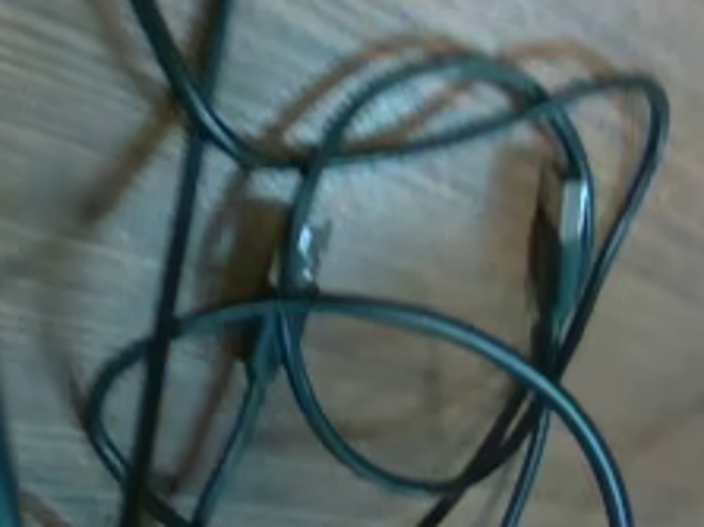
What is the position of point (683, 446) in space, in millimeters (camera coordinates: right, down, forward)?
(96, 55, 327)

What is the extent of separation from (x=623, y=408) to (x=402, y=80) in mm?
138

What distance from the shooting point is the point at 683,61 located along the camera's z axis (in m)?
0.248

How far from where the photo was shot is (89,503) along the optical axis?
0.190 metres

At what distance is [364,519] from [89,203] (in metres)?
0.117

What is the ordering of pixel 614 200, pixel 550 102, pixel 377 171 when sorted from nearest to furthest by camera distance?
pixel 377 171 → pixel 550 102 → pixel 614 200

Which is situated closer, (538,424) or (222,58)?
(222,58)

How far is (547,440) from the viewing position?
0.919 feet

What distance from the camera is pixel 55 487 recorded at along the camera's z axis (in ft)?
0.601

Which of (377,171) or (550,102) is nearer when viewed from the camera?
(377,171)

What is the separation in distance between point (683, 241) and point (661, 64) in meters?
0.054

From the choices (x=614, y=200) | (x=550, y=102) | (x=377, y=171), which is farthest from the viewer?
(x=614, y=200)

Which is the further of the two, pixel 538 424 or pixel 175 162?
pixel 538 424

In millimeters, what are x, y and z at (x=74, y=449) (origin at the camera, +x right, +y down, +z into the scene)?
(-51, 34, 182)

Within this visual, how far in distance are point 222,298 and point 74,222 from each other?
0.037m

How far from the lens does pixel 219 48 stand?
0.169 meters

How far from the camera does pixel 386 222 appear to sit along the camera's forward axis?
0.691 ft

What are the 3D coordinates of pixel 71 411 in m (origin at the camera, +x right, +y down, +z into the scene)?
(-0.050, 0.027, 0.179)

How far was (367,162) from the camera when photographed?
20.0 centimetres

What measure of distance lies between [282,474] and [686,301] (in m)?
0.127

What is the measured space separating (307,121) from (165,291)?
0.128ft

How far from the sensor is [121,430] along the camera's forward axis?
18.8cm

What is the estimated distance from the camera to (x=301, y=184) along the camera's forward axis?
0.191 meters
